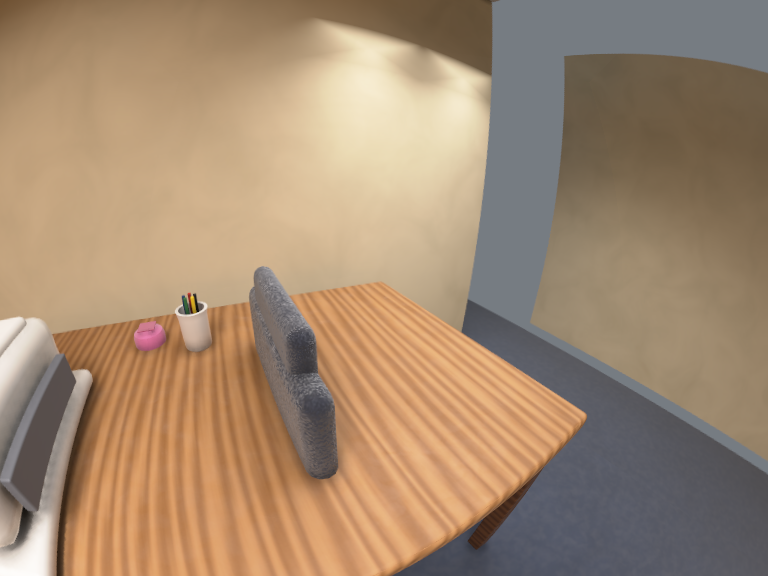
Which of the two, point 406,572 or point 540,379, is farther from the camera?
point 540,379

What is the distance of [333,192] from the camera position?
128.6 cm

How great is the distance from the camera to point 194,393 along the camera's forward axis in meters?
0.59

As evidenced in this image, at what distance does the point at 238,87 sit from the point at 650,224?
2714 mm

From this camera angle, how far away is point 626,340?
193.4 cm

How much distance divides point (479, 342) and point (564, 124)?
2103 mm

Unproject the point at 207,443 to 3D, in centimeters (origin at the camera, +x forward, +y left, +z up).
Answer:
(47.2, 34.6, -30.5)

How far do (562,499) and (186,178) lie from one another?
7.087ft

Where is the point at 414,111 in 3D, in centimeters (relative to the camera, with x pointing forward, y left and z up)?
(133.3, -15.2, 87.9)

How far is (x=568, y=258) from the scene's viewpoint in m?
2.36

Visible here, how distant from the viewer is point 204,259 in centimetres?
108.6

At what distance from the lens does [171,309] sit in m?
1.07

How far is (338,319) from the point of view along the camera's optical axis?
1.01 m

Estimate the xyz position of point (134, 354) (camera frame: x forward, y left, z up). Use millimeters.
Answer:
(675, 742, -198)

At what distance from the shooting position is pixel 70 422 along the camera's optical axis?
35.1cm

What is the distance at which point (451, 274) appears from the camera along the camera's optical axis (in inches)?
73.21

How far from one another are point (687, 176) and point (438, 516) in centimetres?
256.8

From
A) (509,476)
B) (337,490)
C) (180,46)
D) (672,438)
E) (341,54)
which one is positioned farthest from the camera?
(672,438)

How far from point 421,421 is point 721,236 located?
2.42m

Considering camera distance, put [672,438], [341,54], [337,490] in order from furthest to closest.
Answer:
[672,438], [341,54], [337,490]

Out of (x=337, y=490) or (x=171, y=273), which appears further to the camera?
(x=171, y=273)

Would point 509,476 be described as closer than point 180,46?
Yes

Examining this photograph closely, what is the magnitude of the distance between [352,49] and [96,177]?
1.19 meters
